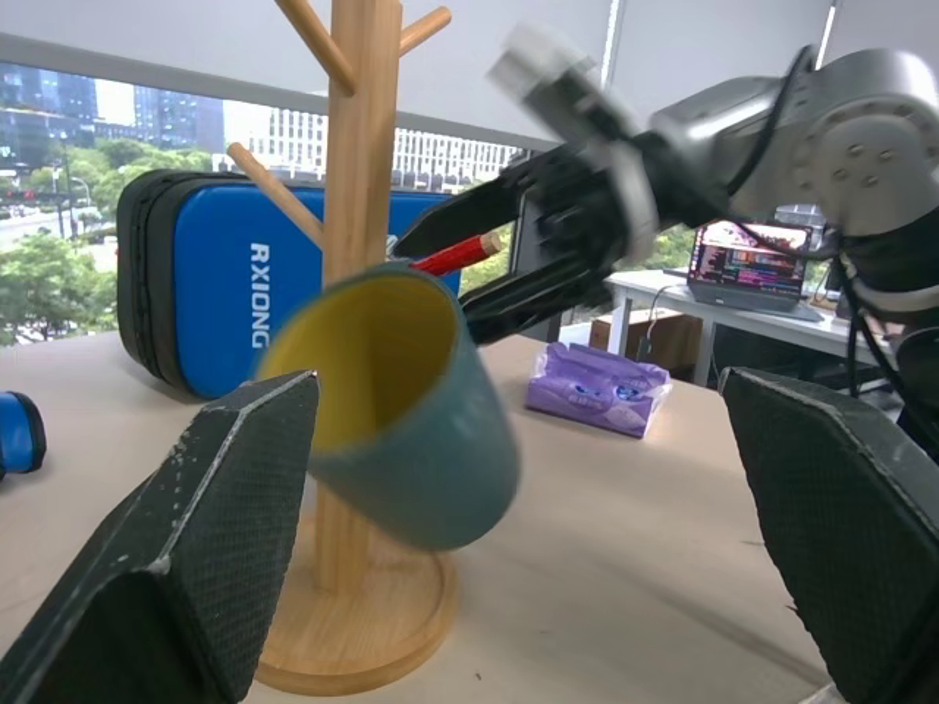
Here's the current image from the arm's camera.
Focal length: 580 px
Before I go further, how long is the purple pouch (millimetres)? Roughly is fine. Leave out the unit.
120
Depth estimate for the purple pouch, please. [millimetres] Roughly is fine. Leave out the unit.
552
